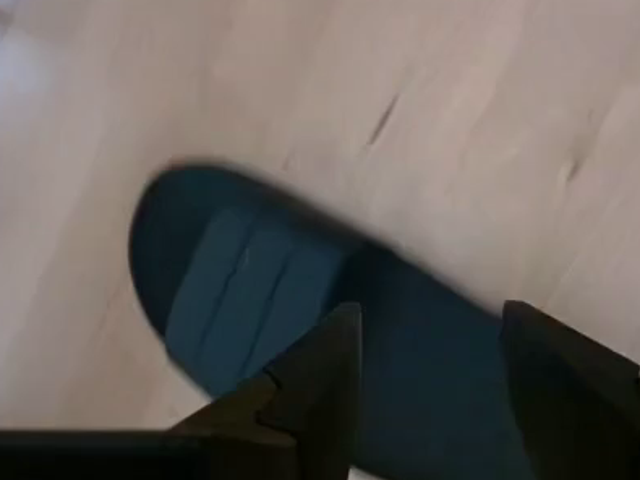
Quick one: depth of pixel <490, 88>? Answer in a sentence. -> Looking through the camera, pixel <490, 88> is about 22.7 centimeters away.
the depth at the slide @ <263, 297>? Answer in a sentence. -> The depth of the slide @ <263, 297> is 19.4 centimeters.
Please tell me the depth of pixel <143, 245> as seen from the camera. Answer in a sentence. -> The distance between the camera and pixel <143, 245> comes out to 25.0 centimeters.
Say which is nearer to the lens: pixel <311, 234> or pixel <328, 86>. Answer in a sentence. -> In this photo, of pixel <311, 234> and pixel <328, 86>, the one closer to the camera is pixel <311, 234>.
I'm checking: pixel <449, 226> further than 40 centimeters from the camera? -> no
